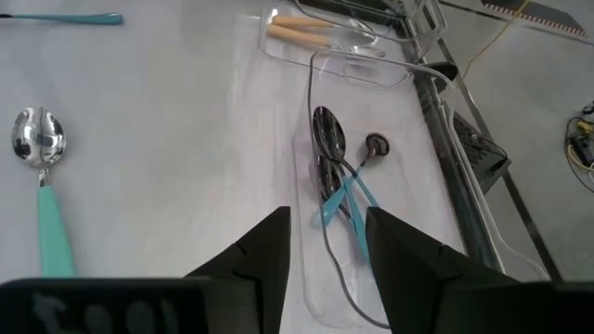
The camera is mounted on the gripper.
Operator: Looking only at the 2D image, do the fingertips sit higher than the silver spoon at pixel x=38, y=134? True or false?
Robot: False
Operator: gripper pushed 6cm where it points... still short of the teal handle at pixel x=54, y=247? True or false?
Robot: True
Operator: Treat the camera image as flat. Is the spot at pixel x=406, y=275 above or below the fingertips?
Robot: Below
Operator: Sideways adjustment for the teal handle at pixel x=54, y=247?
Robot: Left: 20.5cm
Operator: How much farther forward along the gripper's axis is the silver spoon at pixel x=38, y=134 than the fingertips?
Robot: ~18.1cm
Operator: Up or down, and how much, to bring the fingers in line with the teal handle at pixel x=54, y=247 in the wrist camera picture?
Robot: Down: 8.6cm
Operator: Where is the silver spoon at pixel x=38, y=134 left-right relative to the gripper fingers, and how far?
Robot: Left: 25.8cm
